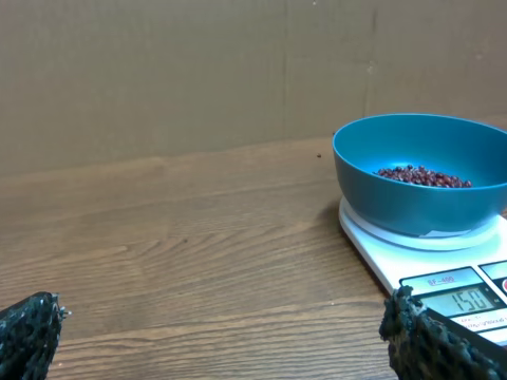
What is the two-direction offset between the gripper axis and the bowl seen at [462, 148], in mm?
right by 252; down by 47
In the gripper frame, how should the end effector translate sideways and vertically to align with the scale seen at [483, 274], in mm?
right by 216; down by 117
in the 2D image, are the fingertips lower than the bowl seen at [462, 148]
yes
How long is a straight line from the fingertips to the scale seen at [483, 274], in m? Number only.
0.291
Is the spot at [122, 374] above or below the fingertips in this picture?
below
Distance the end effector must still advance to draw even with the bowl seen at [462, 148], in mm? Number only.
278
